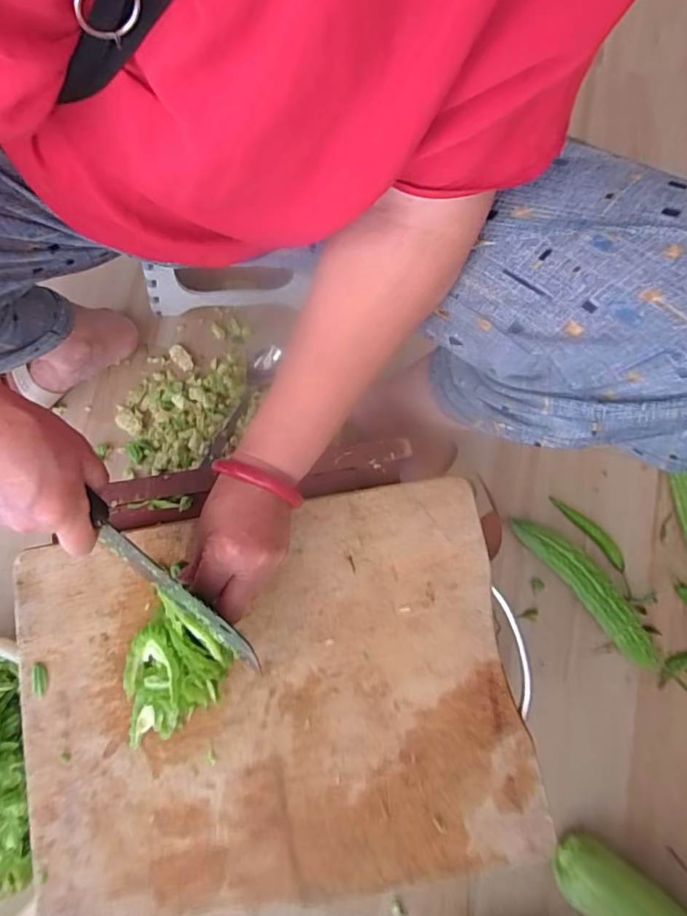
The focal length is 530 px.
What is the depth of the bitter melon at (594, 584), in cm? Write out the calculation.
Edge pixels: (521, 519), (657, 668)
Real span ~ 25.0 cm
Span in pixels = sqrt((657 - 521)**2 + (668 - 519)**2) = 202 px
Distance from the camera = focal length * real span / span in pixels = 530 * 25.0 / 202 = 65.6 cm
